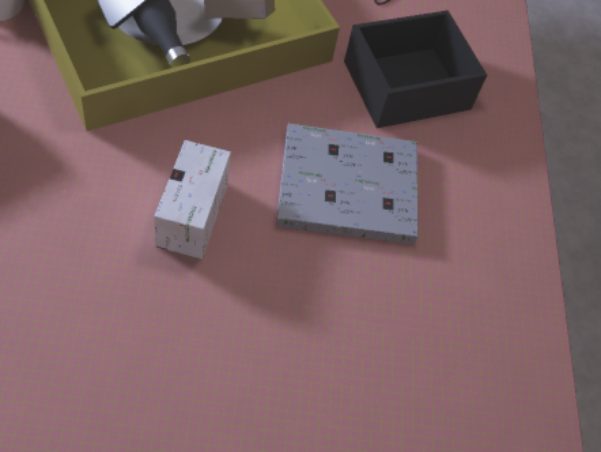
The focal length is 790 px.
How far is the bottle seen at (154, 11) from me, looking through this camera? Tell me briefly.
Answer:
I'd say 1151 mm.
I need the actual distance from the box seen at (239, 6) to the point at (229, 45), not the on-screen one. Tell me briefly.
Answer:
Best guess: 84 mm.
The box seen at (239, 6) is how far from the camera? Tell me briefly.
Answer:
The camera is 1177 mm from the box seen at (239, 6).
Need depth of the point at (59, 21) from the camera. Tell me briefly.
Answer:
Depth: 1226 mm.
